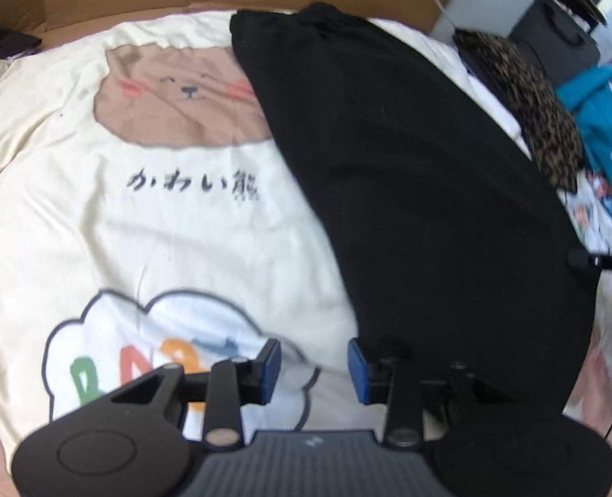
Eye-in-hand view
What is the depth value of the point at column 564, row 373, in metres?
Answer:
0.199 m.
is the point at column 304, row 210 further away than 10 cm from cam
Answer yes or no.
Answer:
Yes.
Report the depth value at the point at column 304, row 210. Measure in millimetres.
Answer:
219 mm.
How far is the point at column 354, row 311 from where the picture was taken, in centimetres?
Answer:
18.8 cm.
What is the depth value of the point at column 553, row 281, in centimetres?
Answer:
24.3 cm.
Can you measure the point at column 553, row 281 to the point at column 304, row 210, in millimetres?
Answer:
265 mm.
